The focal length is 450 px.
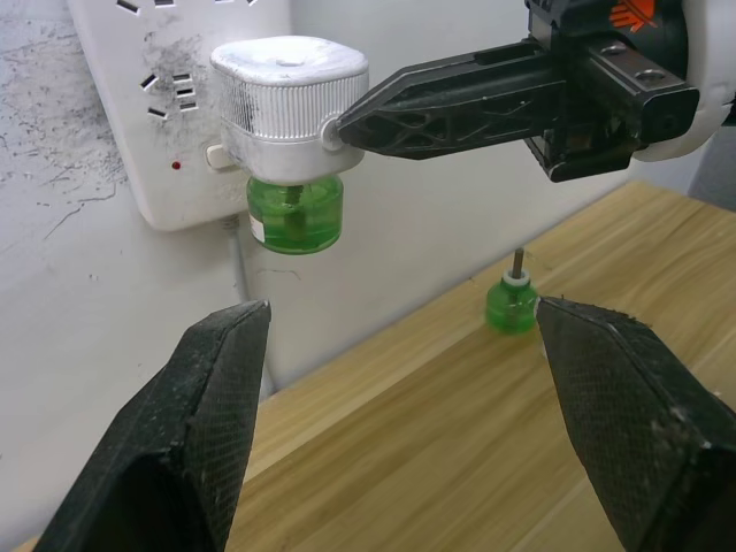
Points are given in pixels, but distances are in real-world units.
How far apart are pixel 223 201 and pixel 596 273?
0.364 meters

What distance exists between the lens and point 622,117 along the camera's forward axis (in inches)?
4.65

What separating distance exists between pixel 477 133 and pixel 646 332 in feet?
0.280

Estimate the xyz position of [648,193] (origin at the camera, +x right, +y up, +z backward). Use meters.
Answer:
(0.333, 0.090, -0.533)

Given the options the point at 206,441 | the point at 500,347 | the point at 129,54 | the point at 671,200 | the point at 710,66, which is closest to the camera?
the point at 206,441

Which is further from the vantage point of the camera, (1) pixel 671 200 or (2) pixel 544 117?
(1) pixel 671 200

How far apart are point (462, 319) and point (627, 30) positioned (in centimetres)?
30.5

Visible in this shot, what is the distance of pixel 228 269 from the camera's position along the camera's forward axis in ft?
0.895

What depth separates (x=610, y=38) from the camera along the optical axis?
0.130m

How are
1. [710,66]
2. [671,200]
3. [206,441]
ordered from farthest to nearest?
[671,200]
[710,66]
[206,441]

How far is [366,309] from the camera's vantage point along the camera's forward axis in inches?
14.95

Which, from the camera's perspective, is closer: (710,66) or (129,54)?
(710,66)

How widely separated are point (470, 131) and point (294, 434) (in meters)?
0.273

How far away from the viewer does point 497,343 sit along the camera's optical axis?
387 millimetres

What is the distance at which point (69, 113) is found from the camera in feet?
0.643

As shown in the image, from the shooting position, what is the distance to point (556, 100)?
136mm

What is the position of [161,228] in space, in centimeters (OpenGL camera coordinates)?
(-9.7, 2.0, -21.7)

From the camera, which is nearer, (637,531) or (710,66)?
(637,531)

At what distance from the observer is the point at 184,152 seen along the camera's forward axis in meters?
0.205

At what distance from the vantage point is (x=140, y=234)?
9.28 inches

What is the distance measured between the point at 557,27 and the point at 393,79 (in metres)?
0.051

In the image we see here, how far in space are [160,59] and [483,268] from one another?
347 millimetres

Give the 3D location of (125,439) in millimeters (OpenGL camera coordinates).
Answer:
(-32, -23, -61)
